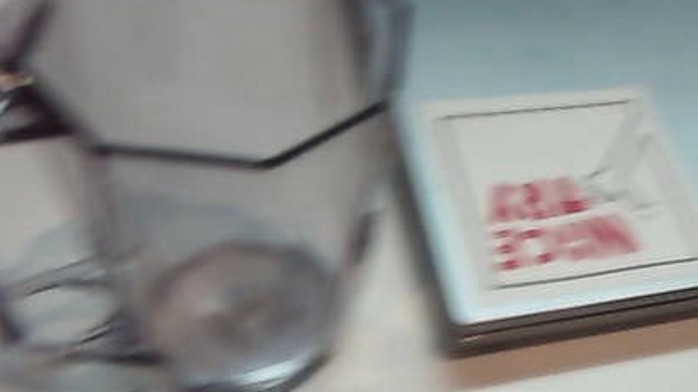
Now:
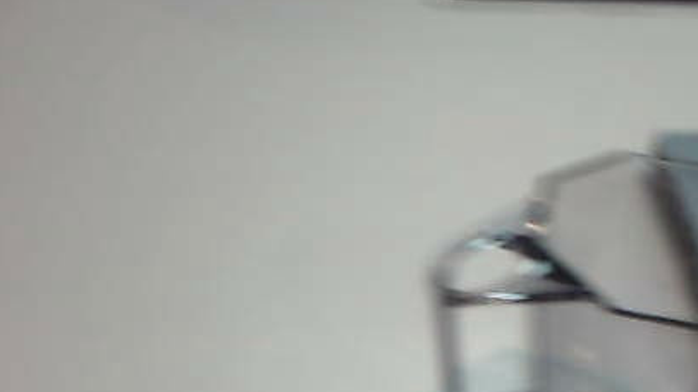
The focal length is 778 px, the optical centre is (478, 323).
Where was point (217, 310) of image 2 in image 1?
out of view
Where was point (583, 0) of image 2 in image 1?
out of view
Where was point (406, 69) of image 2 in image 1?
out of view
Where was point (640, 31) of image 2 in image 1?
out of view
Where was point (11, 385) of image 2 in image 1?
out of view
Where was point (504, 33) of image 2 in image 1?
out of view
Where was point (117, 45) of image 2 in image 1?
out of view
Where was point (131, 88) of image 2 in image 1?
out of view
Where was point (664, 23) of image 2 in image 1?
out of view
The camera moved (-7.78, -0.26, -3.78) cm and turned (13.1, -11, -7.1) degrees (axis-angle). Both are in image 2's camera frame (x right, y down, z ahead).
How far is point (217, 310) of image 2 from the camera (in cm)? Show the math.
Same point in image 1: out of view, so can't triangulate
Depth ≈ 32.9 cm
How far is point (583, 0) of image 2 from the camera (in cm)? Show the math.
Same point in image 1: out of view, so can't triangulate
Depth ≈ 59.4 cm
